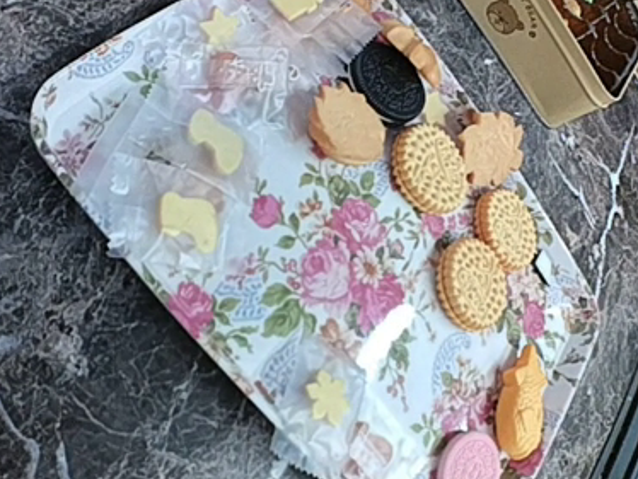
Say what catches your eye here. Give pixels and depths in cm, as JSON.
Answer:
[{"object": "floral tray", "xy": [319, 263], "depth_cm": 25.5}]

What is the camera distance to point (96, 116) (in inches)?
8.24

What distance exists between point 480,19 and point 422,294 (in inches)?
8.16

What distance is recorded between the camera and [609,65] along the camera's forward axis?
0.387 m

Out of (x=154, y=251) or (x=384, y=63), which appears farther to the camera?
(x=384, y=63)

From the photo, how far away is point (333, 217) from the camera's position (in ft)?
0.867

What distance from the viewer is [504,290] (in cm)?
30.8

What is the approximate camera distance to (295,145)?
26.1cm

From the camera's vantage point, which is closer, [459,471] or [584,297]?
[459,471]

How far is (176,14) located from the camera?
0.760ft

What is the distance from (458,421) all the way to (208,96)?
19.6cm

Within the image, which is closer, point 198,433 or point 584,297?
point 198,433

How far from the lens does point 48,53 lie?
212 mm

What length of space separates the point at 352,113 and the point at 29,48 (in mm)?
144

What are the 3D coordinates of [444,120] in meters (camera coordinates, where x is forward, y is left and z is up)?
(0.319, -0.070, 0.067)

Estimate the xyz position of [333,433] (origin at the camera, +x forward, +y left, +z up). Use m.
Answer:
(0.238, -0.007, -0.082)

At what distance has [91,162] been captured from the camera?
0.661ft

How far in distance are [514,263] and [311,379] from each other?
144 millimetres
